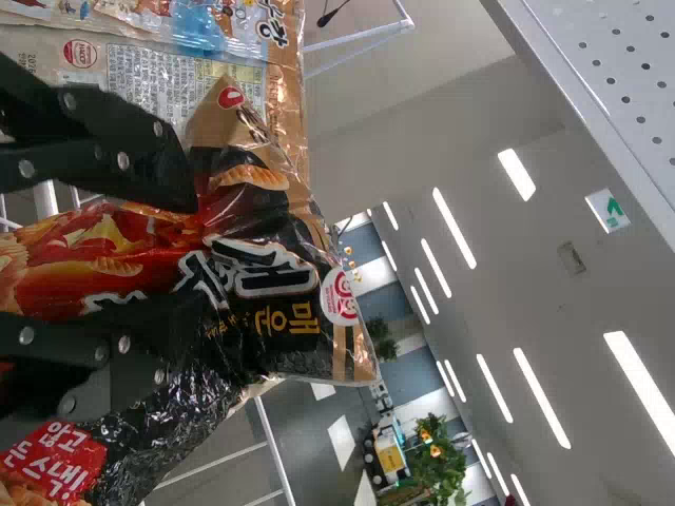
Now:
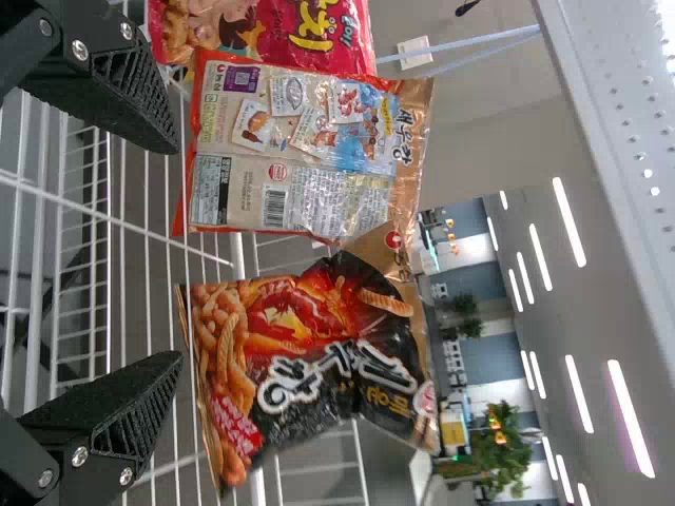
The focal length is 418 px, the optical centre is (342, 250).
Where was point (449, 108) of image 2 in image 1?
[327, 115]
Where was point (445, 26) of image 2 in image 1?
[309, 39]
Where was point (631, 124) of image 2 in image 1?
out of view
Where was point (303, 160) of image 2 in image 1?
[121, 34]
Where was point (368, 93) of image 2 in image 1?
out of view
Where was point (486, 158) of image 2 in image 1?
[372, 165]
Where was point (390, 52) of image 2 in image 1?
hidden
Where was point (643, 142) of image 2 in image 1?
out of view
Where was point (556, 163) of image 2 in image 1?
[436, 165]
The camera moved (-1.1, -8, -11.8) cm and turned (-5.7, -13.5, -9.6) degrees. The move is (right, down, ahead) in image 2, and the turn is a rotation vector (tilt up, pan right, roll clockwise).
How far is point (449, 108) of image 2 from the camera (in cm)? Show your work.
Same point in image 1: (327, 115)
Lens distortion: small
Corrected for the turn = (327, 115) rotated by (5.7, 13.5, 9.6) degrees = (456, 71)
Parallax in y = 71 - 108 = -37 px
Pixels from centre = 71 - 250 = -179 px
Depth = (focal length * move down - pixels from centre * move ahead) / parallax = (418 * (-8) - (-179) * (-11.8)) / (-37) = (-3344 - 2112.2) / (-37) = -5456.2 / (-37) = 147.5 cm
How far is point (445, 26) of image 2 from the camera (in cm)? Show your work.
Same point in image 1: (309, 39)
Lens distortion: small
Corrected for the turn = (309, 39) rotated by (5.7, 13.5, 9.6) degrees = (451, -15)
Parallax in y = -15 - 26 = -41 px
Pixels from centre = -15 - 250 = -265 px
Depth = (focal length * move down - pixels from centre * move ahead) / parallax = (418 * (-8) - (-265) * (-11.8)) / (-41) = (-3344 - 3127) / (-41) = -6471 / (-41) = 157.8 cm
